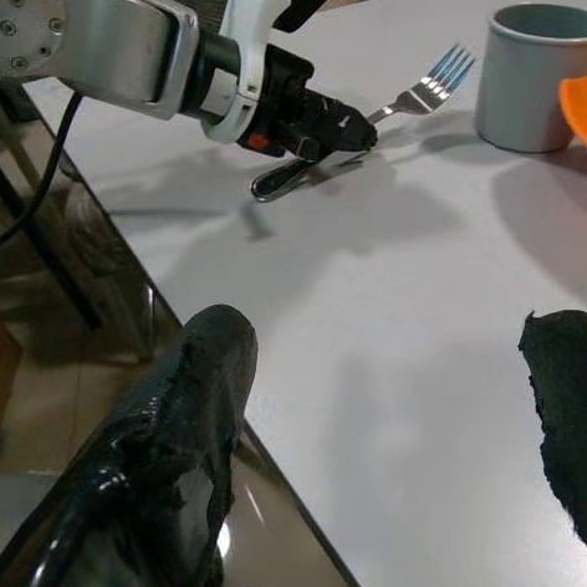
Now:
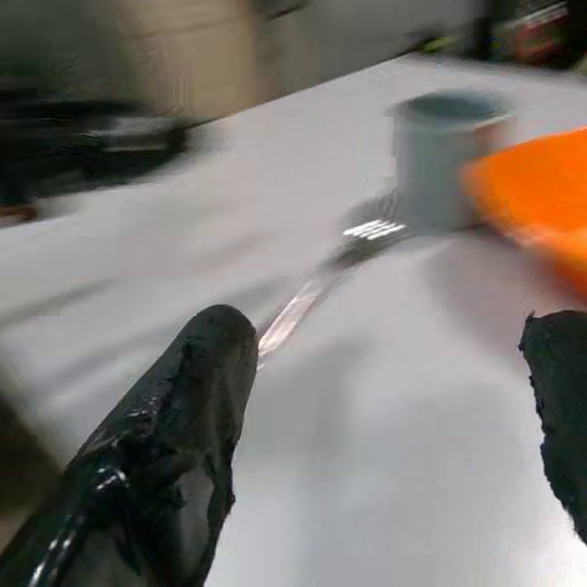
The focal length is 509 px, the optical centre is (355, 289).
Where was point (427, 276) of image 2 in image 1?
[498, 193]
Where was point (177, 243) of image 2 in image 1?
hidden
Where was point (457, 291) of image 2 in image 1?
[525, 211]
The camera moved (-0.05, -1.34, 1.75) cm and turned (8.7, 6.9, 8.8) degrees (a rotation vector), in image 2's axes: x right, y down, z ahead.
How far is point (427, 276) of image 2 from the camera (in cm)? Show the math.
In image 1: (498, 193)
Lens distortion: small
Without the rotation = (498, 193) rotated by (-8.7, -6.9, -8.8) degrees = (422, 257)
Shift in y = 257 − 276 = -19 px
Pixels from centre = 257 − 289 = -32 px
Depth = (focal length × move down − pixels from centre × move ahead) ÷ shift = (509 × (-1.34) − (-32) × 1.75) ÷ (-19) = (-682.06 − (-56)) ÷ (-19) = -626.06 ÷ (-19) = 33.0 cm
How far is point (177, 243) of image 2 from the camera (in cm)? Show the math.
In image 1: hidden, so can't triangulate
Depth by eye ≈ 38.8 cm
